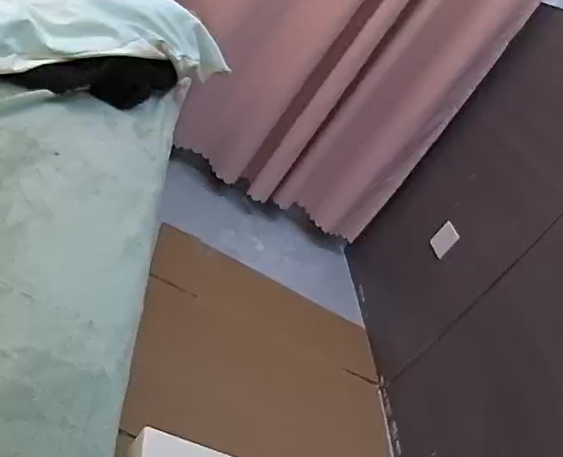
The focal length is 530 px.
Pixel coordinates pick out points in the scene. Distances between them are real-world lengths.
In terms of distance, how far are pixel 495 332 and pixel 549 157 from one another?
1.586 feet

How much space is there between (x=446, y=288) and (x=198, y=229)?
685mm

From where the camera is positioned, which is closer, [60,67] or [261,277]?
[60,67]

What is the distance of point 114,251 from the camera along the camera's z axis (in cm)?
41.1

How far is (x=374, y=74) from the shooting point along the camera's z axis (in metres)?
1.54

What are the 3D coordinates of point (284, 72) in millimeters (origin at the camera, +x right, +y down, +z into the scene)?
(23, -462, 1526)

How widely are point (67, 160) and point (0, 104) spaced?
9.8 centimetres

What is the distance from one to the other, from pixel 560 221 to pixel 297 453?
31.24 inches

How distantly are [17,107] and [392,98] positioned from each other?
1293mm

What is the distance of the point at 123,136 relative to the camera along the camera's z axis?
596mm

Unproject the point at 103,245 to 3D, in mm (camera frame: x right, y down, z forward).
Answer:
(-141, 11, 408)

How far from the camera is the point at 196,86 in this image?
5.137 ft

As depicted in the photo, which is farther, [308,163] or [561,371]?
[308,163]

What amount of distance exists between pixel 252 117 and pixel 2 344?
138.4 cm

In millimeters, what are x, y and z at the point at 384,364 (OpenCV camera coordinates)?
(289, 360, 1415)

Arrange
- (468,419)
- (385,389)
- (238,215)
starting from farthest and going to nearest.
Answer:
(238,215) > (385,389) > (468,419)

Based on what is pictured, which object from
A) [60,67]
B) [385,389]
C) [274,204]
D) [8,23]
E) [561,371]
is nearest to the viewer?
[8,23]

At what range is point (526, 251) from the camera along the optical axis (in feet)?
3.85

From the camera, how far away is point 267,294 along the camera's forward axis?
139.8 cm

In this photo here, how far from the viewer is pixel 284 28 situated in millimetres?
1492

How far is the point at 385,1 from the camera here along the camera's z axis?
1424 millimetres

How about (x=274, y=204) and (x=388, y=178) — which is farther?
(x=274, y=204)

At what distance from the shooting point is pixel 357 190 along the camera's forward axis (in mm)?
1736
